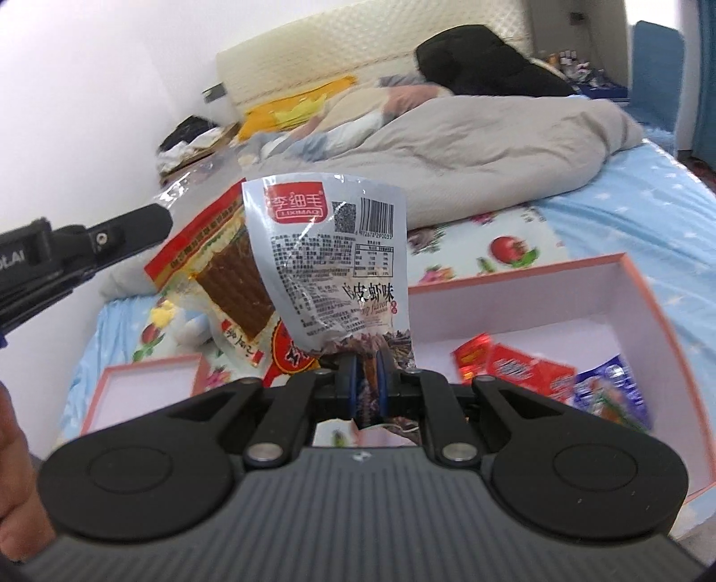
Quick one: depth of pixel (439,105) (centimeters)? Leave out the unit. Answer: 76.9
What is the depth value of the silver shrimp-flavour snack packet seen at (331,259) (centimeters)? Leave out the unit. Answer: 15.0
How far off is the open pink box seen at (626,277) from whoever took this picture (centimeters)? Leave out the unit. Answer: 31.6
Estimate the extra distance from the camera to pixel (515,251) compared with pixel (344,267). Use centimeters. Leave out the unit. Answer: 37.8
Taking pixel (181,314) as the reference, how far behind it is pixel (475,84) in depth (centimeters)? Leave out the unit. Answer: 39.4
what is distance between the silver shrimp-flavour snack packet seen at (331,259) and the open pink box seen at (626,277)
Use centimeters. Leave out the unit. Answer: 37.9
How far from the camera would you say pixel (317,141) is (centimeters)? Leave out the unit. Answer: 97.6
Find the depth of pixel (497,59). Use centimeters. Leave out the unit. Answer: 84.2
